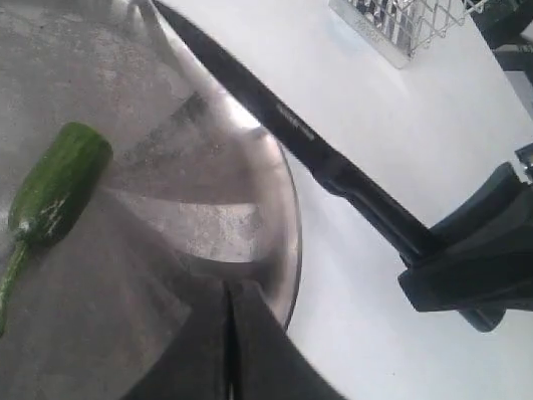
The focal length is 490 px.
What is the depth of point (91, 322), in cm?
22.7
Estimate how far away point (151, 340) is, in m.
0.240
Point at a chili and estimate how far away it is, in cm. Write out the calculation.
Pixel: (51, 195)
Endpoints: (9, 213), (55, 242)
Apparent span = sqrt((55 - 9)^2 + (242 - 213)^2) = 54 px
Actual span ≈ 2.2 cm
Depth = focal length * actual span / apparent span = 490 * 2.2 / 54 = 20.0 cm
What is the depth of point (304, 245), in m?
0.315
